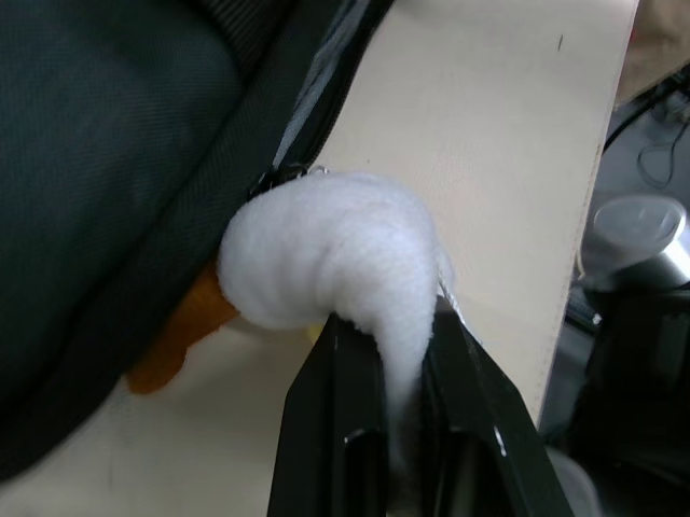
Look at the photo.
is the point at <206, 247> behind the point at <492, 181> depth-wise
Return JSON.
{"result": false}
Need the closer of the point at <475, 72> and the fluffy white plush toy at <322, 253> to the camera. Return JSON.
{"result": "fluffy white plush toy at <322, 253>"}
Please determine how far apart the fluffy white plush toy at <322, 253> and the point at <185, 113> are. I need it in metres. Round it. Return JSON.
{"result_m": 0.04}
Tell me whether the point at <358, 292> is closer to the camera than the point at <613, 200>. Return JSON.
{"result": true}
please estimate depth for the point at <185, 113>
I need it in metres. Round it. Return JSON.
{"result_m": 0.08}
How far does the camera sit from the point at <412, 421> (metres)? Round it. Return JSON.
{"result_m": 0.06}
